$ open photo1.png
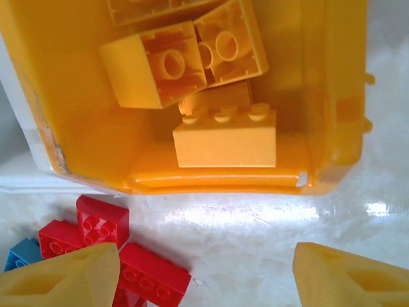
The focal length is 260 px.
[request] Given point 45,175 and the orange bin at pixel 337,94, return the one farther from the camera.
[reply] Point 45,175.
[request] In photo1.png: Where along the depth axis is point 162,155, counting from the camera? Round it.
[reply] 16 cm.
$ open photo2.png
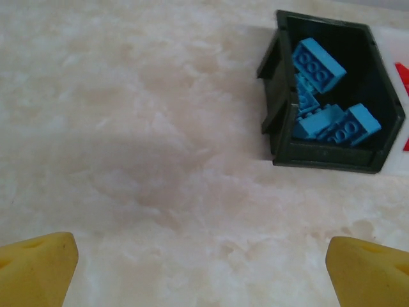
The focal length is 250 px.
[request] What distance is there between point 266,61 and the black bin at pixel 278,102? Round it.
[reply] 8 cm.
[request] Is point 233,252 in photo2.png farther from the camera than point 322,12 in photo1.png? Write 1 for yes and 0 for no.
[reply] 1
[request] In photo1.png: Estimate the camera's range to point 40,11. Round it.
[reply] 10 cm.
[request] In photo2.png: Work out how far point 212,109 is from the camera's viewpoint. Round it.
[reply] 32 cm.
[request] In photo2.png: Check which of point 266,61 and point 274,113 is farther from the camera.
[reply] Point 266,61.
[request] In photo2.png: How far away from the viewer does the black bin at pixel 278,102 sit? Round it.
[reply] 26 cm.
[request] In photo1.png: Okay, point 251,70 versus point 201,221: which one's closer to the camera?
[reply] Point 251,70.
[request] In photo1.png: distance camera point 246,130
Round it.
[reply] 12 cm.
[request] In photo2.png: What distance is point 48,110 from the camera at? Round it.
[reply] 28 cm.
